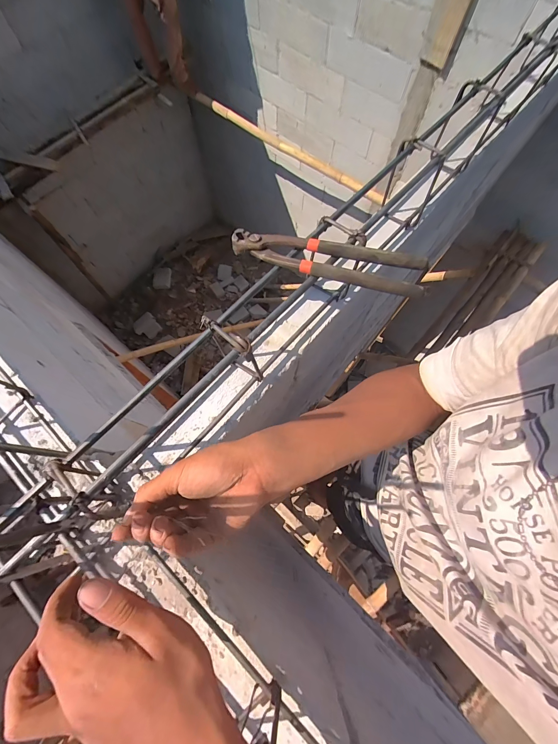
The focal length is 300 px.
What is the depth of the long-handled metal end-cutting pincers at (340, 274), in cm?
33.9
